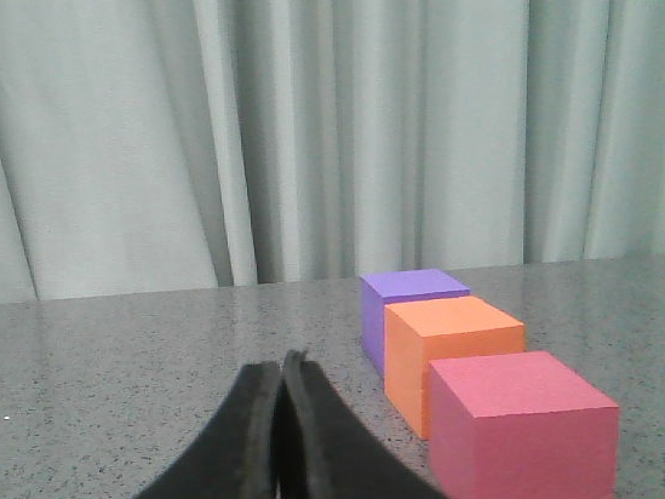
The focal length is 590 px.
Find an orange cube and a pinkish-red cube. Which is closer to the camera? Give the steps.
Orange cube: pixel (440, 327), depth: about 32.8 cm
Pinkish-red cube: pixel (523, 435), depth: about 23.9 cm
Compare the depths: 23.9 < 32.8
Closer: pinkish-red cube
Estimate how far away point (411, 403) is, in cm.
34.0
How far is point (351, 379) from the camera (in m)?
0.411
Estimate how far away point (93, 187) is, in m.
0.632
